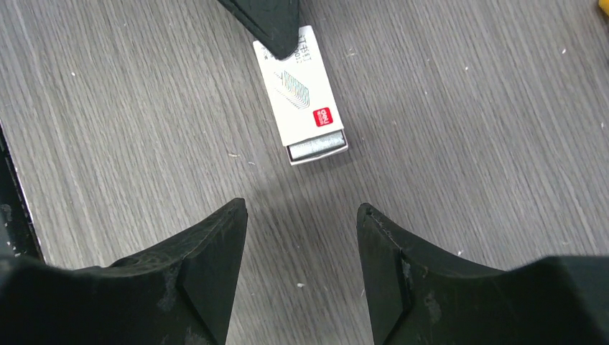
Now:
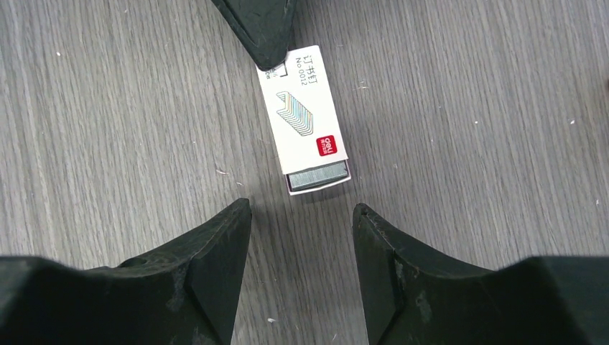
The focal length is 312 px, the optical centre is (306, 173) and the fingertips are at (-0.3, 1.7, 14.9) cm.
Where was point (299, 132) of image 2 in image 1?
[296, 106]
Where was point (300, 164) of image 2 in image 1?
[299, 135]
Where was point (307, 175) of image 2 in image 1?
[306, 145]
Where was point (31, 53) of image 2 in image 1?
[50, 77]
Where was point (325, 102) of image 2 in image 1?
[320, 77]
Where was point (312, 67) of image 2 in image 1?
[306, 46]
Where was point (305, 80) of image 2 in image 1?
[300, 59]
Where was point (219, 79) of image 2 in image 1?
[217, 70]
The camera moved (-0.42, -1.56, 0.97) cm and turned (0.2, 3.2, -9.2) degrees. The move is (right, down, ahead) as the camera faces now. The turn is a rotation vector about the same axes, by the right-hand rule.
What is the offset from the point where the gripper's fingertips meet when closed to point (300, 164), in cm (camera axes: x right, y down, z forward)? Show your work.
In image 1: (299, 135)
Lens distortion: small
Corrected for the turn = (299, 135) rotated by (-0.2, -3.2, 9.2) degrees = (288, 134)
Disparity in y = 134 - 164 = -30 px
Pixels from centre = 134 - 173 = -39 px
Depth = (focal length * move down - pixels from centre * move ahead) / disparity = (312 * (-1.56) - (-39) * 0.97) / (-30) = (-486.72 - (-37.83)) / (-30) = -448.89 / (-30) = 15.0 cm
Right of the camera = (x - centre x) * depth / focal length = (300 - 306) * 15.0 / 312 = -0.3 cm
Down from the camera = (y - centre y) * depth / focal length = (164 - 173) * 15.0 / 312 = -0.4 cm
Offset = (right, down, depth) - fingertips = (-0.3, -0.4, 15.0) - (-0.3, 1.7, 14.9) = (0.0, -2.1, 0.1) cm
If I closed now, would that point be between the fingertips? no
